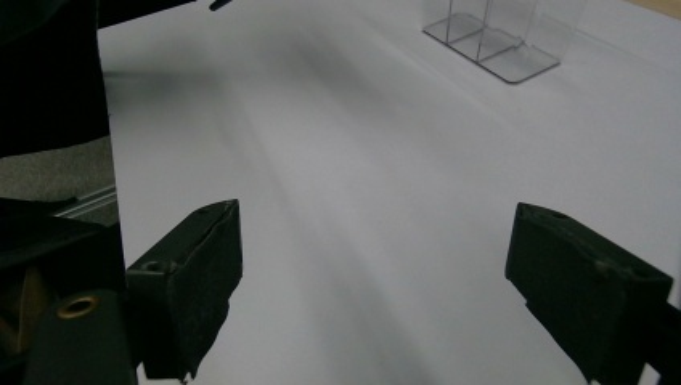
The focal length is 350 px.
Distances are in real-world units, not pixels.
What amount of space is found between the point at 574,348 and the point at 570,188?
17.4 cm

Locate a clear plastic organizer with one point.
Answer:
[498,32]

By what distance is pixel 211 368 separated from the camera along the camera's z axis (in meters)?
0.177

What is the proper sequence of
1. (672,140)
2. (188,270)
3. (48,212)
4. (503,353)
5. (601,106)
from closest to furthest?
(188,270), (503,353), (672,140), (601,106), (48,212)

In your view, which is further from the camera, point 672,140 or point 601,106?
point 601,106

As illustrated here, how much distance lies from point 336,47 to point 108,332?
0.355 meters

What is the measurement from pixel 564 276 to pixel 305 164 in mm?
202

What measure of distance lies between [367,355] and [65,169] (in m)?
1.531

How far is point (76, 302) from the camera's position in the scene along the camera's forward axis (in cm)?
6.0

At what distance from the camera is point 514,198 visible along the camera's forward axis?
21.7cm

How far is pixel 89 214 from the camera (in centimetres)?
111.2

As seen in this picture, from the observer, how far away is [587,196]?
0.691ft

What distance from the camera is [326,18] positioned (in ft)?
1.328

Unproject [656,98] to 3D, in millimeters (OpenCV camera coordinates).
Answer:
(234, -70, 257)

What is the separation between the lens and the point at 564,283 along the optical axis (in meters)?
0.075

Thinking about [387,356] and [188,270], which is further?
[387,356]

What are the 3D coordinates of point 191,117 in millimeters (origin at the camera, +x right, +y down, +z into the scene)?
(-134, -68, 314)

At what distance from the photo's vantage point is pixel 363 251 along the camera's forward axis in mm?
208
